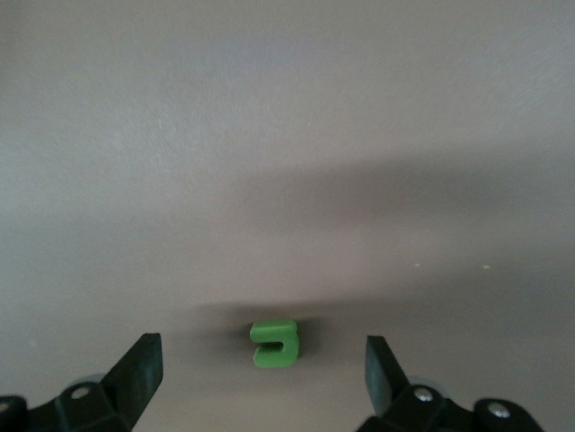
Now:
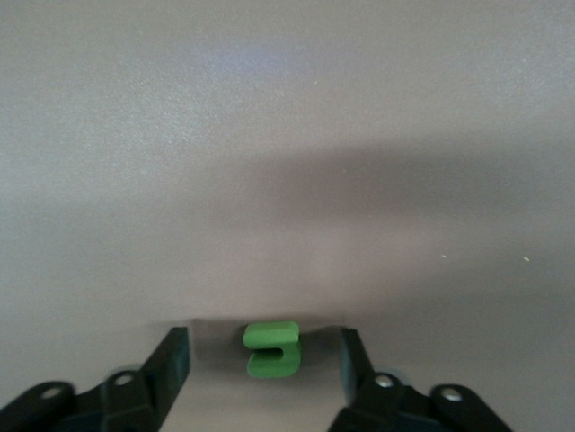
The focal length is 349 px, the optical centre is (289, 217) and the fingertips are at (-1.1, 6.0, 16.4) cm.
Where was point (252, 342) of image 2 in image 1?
[257, 337]
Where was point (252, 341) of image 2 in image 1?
[258, 336]
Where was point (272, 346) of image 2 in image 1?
[274, 340]
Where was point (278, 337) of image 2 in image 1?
[280, 333]
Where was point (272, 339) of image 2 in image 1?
[275, 334]
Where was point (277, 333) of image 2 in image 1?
[279, 329]
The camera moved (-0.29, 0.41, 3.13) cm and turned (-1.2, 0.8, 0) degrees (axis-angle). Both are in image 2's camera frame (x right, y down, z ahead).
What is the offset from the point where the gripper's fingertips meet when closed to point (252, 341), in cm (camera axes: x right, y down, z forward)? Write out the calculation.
Match in image 1: (258, 336)
Lens distortion: small
Corrected for the turn = (258, 336) rotated by (1.2, -0.8, 0) degrees = (253, 328)
Shift in y = 328 - 341 = -13 px
Pixels from centre = 328 - 217 = 111 px
Depth = (focal length * move down - pixels from centre * move ahead) / shift = (349 * 0.41 - 111 * 3.13) / (-13) = (143.09 - 347.43) / (-13) = -204.34 / (-13) = 15.7 cm
Right of the camera = (x - centre x) * depth / focal length = (252 - 289) * 15.7 / 349 = -1.7 cm
Down from the camera = (y - centre y) * depth / focal length = (341 - 217) * 15.7 / 349 = 5.6 cm
From the fingertips = (right, down, depth) - fingertips = (-1.7, 5.6, 15.7) - (-1.1, 6.0, 16.4) = (-0.6, -0.4, -0.7) cm
Between the fingers? yes
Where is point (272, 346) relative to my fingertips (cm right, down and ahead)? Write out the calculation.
Match in image 1: (274, 340)
Lens distortion: small
Corrected for the turn = (274, 340) rotated by (1.2, -0.8, 0) degrees = (269, 332)
Shift in y = 332 - 346 = -14 px
Pixels from centre = 332 - 217 = 115 px
Depth = (focal length * move down - pixels from centre * move ahead) / shift = (349 * 0.41 - 115 * 3.13) / (-14) = (143.09 - 359.95) / (-14) = -216.86 / (-14) = 15.5 cm
Right of the camera = (x - centre x) * depth / focal length = (272 - 289) * 15.5 / 349 = -0.8 cm
Down from the camera = (y - centre y) * depth / focal length = (346 - 217) * 15.5 / 349 = 5.7 cm
From the fingertips = (right, down, depth) - fingertips = (-0.8, 5.7, 15.5) - (-1.1, 6.0, 16.4) = (0.3, -0.3, -0.9) cm
Between the fingers? yes
